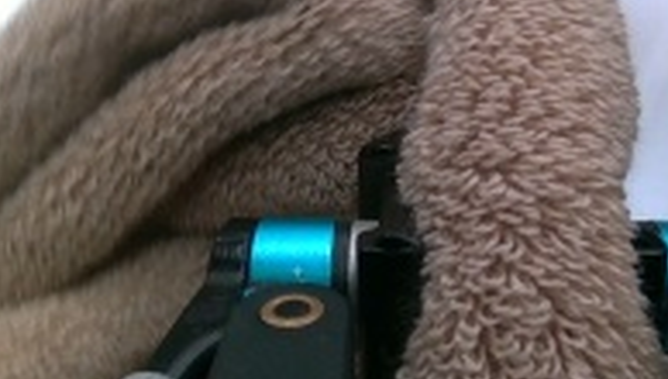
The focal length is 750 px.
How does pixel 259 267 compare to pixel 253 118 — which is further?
pixel 253 118

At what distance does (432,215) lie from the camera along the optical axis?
8.4cm

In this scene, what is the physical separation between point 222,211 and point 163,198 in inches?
0.42

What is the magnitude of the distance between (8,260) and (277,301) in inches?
2.47

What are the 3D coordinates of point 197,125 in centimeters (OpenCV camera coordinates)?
(-2.0, -1.0, 11.5)

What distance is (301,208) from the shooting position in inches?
4.84

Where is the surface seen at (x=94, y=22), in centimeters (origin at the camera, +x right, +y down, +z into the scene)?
(-3.7, -2.6, 11.8)

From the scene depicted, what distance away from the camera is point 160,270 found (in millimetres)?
129

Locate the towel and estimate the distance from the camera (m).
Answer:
(525, 315), 0.073 m

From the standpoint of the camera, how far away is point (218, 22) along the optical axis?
0.12m

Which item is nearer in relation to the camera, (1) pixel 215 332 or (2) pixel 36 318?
(1) pixel 215 332

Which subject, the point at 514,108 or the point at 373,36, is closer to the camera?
the point at 514,108

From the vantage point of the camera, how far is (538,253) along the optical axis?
76 mm

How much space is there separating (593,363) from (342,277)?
0.100 feet

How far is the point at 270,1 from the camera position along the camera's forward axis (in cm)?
11.8

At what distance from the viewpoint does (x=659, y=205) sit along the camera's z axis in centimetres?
27.5

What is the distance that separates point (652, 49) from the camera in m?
0.34

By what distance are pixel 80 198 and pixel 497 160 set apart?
0.07 meters
